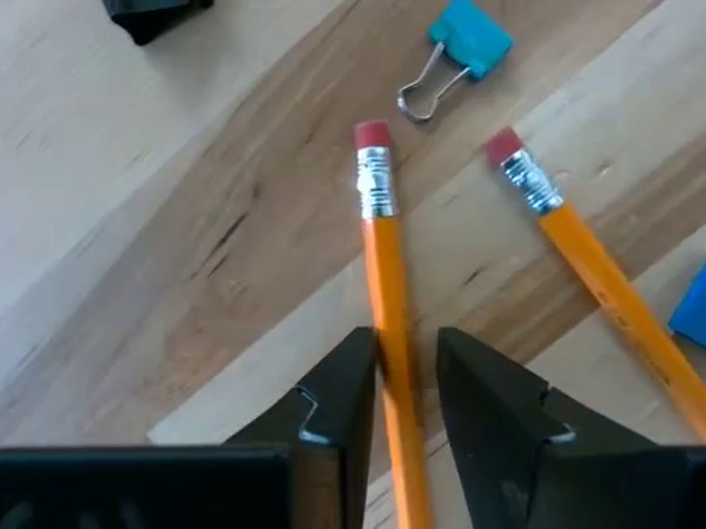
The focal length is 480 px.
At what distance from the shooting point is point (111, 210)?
0.107 m

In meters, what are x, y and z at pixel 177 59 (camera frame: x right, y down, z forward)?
(-0.037, -0.044, 0.102)

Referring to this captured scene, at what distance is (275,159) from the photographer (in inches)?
4.08

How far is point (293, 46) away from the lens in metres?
0.101

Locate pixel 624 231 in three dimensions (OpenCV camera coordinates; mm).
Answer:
(59, -7, 101)

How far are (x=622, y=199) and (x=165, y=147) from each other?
9.9cm

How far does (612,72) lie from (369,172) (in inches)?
2.16

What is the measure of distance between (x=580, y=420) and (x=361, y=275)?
2.16 inches

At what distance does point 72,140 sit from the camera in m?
0.106

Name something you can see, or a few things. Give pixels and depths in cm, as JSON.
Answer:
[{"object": "teal binder clip", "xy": [464, 44], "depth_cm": 9.7}]

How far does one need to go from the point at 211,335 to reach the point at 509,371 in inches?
2.59

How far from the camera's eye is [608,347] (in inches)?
4.10

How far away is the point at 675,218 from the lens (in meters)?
0.100

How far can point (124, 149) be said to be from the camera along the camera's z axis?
10.6 cm

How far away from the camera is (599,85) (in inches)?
3.83
